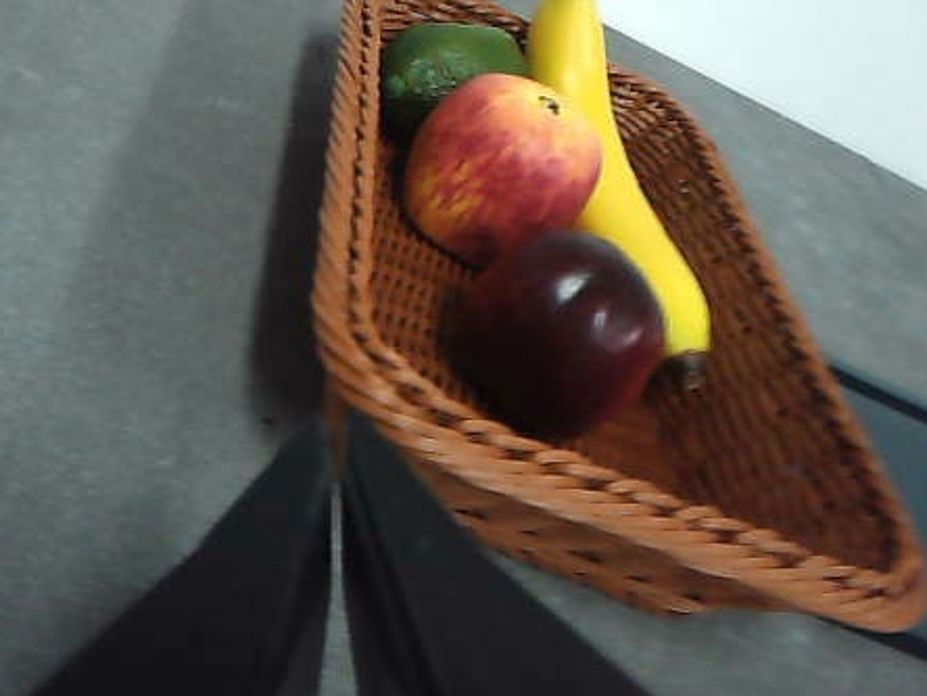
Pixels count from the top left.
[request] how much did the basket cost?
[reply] i can't tell its price from a photo.
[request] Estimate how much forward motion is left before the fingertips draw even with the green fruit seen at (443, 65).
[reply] roughly 283 mm
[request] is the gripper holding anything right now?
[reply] no, its jaws look closed with nothing between them.
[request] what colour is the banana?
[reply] it's bright yellow.
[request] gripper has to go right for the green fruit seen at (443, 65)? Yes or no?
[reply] yes
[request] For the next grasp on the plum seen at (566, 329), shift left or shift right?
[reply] right
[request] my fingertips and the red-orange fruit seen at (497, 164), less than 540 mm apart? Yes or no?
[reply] yes
